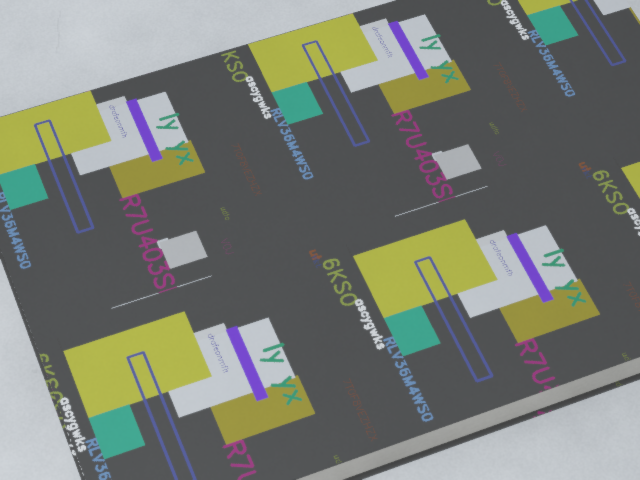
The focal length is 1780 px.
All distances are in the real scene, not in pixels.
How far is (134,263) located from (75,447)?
6.0 cm

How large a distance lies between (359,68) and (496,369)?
0.111 m

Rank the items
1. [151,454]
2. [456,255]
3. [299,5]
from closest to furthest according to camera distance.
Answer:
1. [151,454]
2. [456,255]
3. [299,5]

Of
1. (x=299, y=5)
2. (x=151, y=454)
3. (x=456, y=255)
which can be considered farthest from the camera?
(x=299, y=5)

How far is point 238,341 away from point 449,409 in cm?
6.1

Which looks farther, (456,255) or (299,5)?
(299,5)

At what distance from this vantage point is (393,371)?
48.6 centimetres

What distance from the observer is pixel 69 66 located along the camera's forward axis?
563mm

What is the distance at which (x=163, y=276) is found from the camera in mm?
502

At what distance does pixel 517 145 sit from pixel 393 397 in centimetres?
9.4

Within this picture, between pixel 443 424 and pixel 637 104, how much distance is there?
127mm

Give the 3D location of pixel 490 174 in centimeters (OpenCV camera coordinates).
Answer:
(5.0, -1.9, 52.4)

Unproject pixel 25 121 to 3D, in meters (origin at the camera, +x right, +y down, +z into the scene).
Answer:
(-0.088, -0.035, 0.531)

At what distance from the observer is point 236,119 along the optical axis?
1.750 ft

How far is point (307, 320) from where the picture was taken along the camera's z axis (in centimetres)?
49.5

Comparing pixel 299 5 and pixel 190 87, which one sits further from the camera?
pixel 299 5

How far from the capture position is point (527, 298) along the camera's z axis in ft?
1.642

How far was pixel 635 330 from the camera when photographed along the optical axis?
0.495 meters

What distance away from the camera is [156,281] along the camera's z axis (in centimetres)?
50.1

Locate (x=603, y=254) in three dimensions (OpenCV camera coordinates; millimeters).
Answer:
(81, 4, 509)

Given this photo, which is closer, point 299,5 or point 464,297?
point 464,297

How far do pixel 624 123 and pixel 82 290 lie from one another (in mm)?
170

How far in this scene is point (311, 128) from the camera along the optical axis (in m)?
0.532
